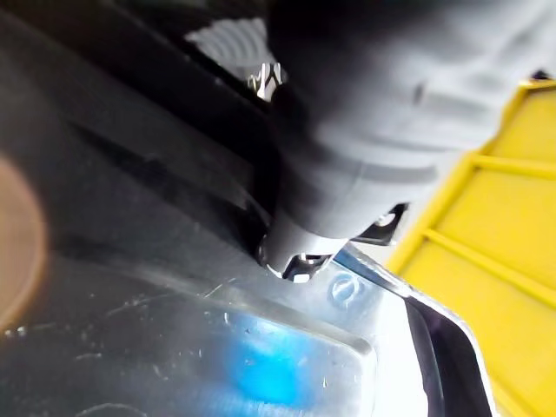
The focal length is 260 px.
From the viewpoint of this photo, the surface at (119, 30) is 11cm away.
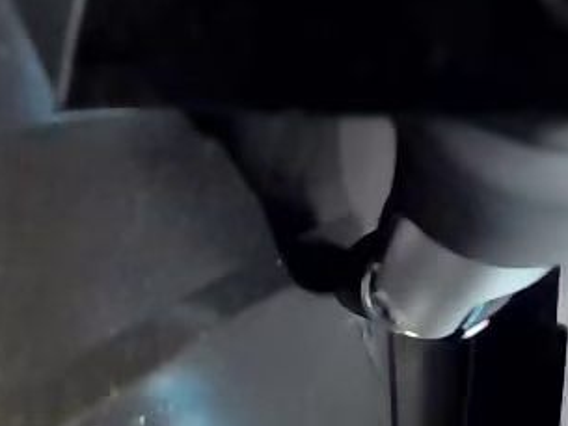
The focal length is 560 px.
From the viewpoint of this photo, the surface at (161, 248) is 10cm away.
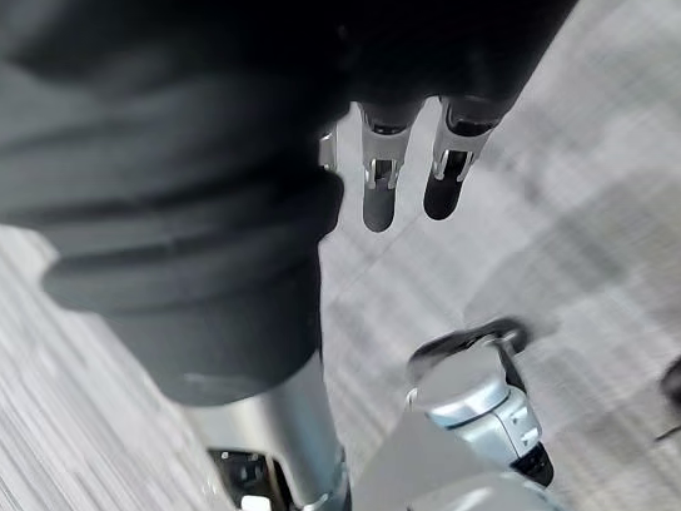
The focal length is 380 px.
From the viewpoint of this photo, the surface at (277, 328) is 7cm away.
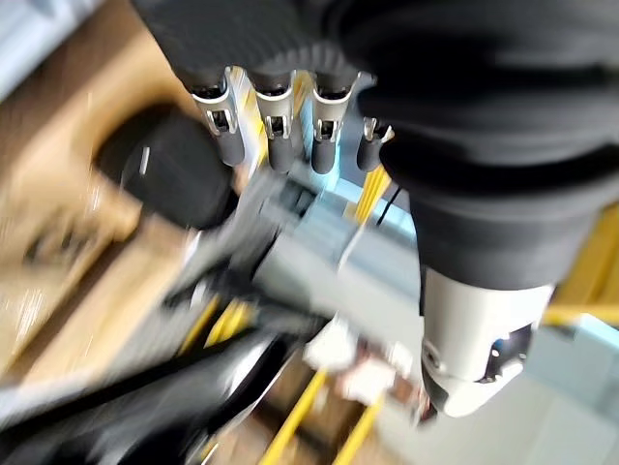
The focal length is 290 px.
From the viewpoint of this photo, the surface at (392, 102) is 7cm away.
